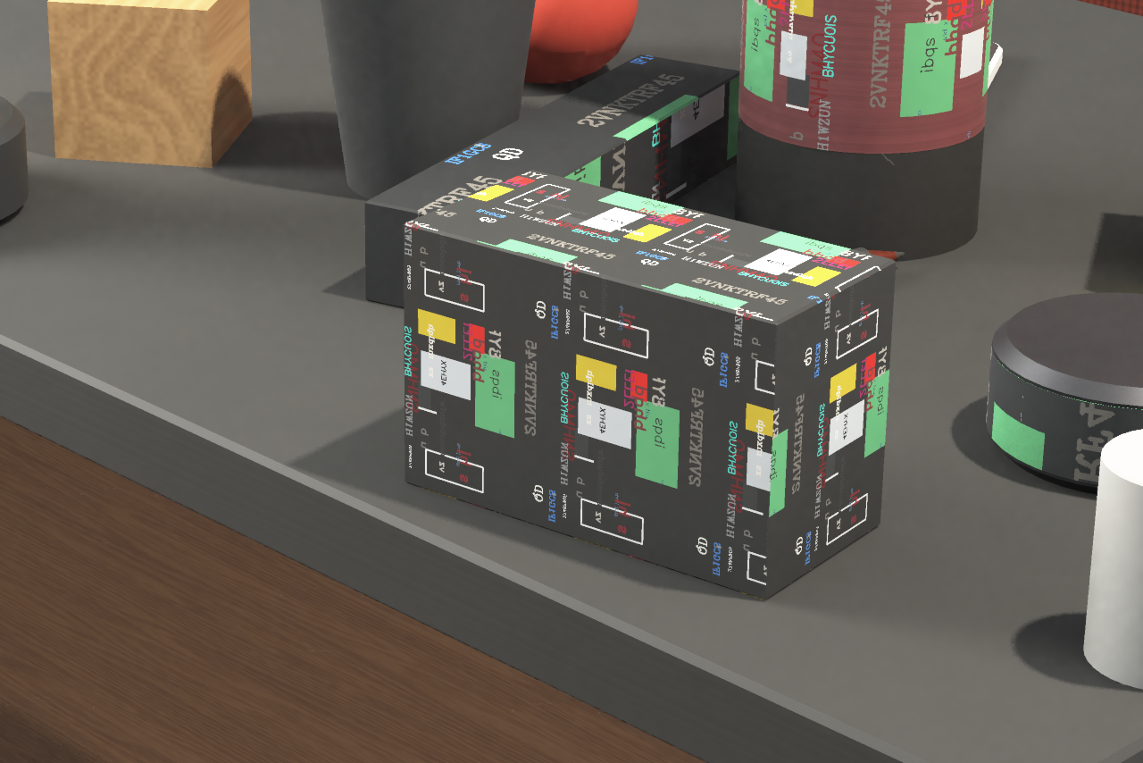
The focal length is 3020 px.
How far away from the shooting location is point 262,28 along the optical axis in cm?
131.9

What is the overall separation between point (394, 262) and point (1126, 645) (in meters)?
0.328

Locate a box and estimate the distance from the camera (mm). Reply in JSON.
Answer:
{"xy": [647, 377], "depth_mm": 813}

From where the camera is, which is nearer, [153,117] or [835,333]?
[835,333]

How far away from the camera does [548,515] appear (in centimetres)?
85.0

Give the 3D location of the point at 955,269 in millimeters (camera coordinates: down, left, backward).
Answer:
(-39, -134, -1053)

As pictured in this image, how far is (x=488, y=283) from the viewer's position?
837 millimetres

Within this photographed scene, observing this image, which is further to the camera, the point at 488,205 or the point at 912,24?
the point at 912,24

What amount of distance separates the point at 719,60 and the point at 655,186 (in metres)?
0.202

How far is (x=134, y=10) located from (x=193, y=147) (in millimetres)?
56

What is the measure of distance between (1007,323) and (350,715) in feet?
5.679

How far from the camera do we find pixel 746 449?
80.1 cm

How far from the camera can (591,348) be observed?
0.822 m

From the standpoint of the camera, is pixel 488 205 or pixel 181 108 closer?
pixel 488 205

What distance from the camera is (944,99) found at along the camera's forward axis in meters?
1.043

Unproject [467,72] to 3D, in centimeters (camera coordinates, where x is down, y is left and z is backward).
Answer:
(-11.0, 3.7, -108.1)

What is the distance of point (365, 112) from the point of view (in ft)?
3.588

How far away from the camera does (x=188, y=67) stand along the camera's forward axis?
3.701 feet
